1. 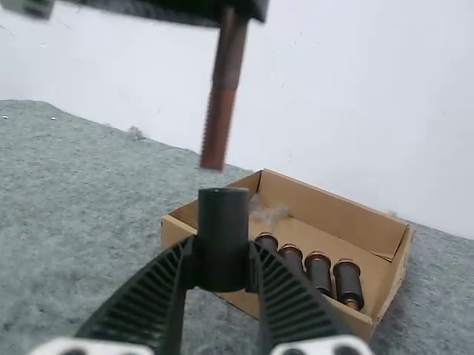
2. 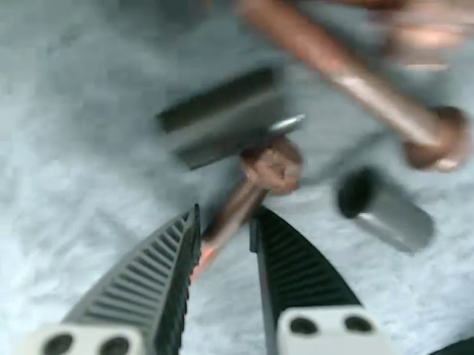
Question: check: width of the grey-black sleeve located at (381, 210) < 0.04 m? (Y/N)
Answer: Y

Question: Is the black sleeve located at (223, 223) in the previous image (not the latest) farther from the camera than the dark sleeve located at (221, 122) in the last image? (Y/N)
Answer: Y

